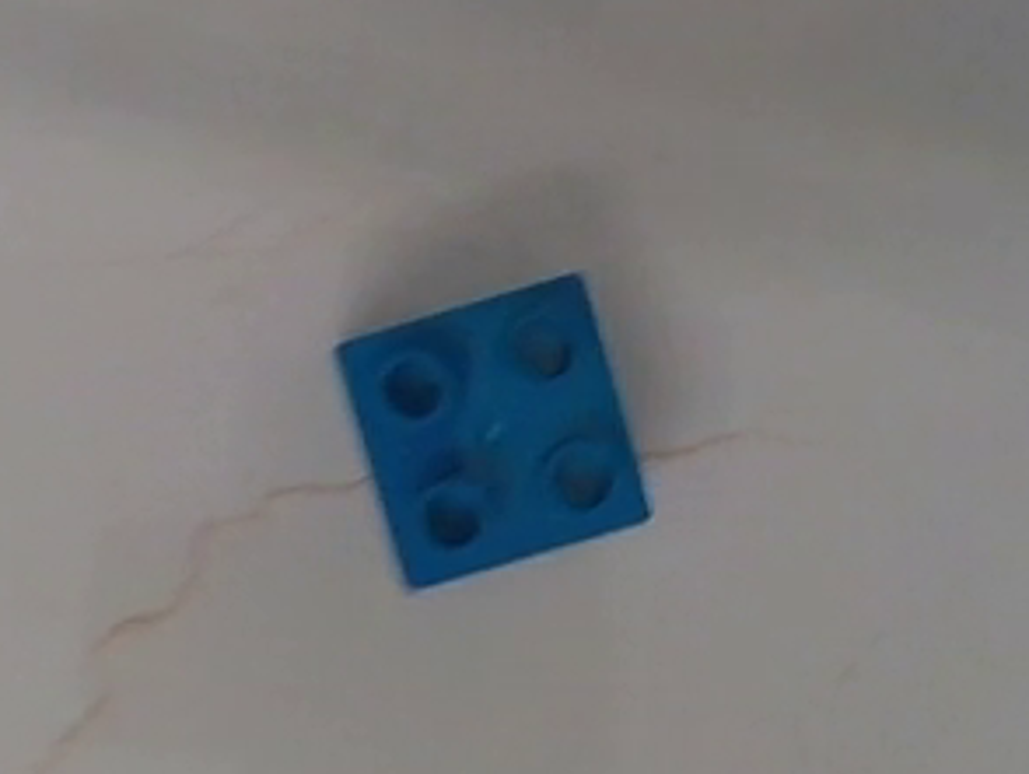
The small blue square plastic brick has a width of 3.0cm.
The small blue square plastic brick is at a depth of 16.3cm.
